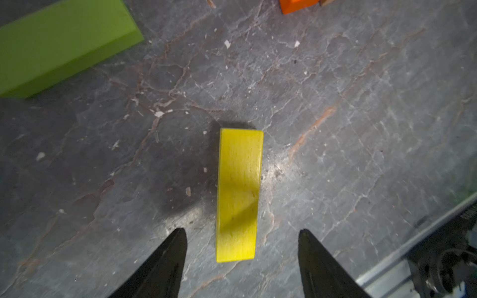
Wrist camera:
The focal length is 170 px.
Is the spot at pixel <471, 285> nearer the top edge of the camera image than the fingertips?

No.

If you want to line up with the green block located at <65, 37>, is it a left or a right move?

Going by the photo, left.

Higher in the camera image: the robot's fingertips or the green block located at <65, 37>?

In the camera image, the green block located at <65, 37> appears higher than the robot's fingertips.

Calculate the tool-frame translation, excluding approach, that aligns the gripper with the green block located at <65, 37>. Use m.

Go 0.089m to the left and 0.095m up.

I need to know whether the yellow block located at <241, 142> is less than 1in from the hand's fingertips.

No.

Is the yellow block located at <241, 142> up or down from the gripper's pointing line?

Move the gripper up.

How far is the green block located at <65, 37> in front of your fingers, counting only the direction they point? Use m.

0.036m from the fingertips.

